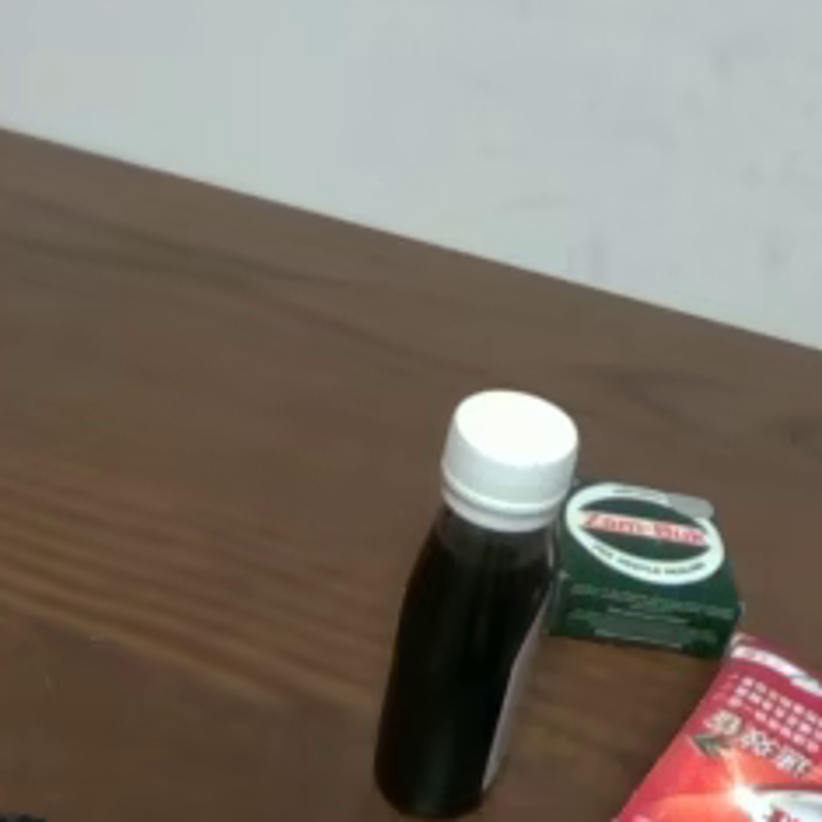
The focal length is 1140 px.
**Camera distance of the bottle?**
10.5 inches

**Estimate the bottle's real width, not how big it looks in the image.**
1.3 inches

